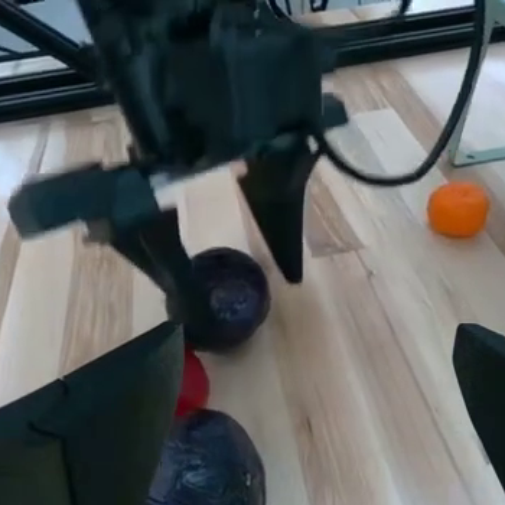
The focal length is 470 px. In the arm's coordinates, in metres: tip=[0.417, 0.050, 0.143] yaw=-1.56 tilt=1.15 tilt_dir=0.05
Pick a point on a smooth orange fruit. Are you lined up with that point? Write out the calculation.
Smooth orange fruit: pixel (459, 202)
Going straight down, the gripper lands: below the image
Gap right in the image ≈ 0.108 m
Gap up in the image ≈ 0.202 m
Image right, in the arm's axes = (cos(yaw), sin(yaw)) = (cos(-1.56), sin(-1.56)) = (0.011, -1.000)
Image up, in the arm's axes = (-sin(yaw), cos(yaw)) = (1.000, 0.011)
Move = gap right × image right + gap up × image up = 0.108 × (0.011, -1.000) + 0.202 × (1.000, 0.011) = (0.203, -0.106) m
New position = tip + move = (0.417, 0.050) + (0.203, -0.106) = (0.620, -0.056) m
Distance to move = √(0.203² + (-0.106)²) = 0.229 m
Lined up (within 0.02 m)? 0.229 ≥ 0.02, so no
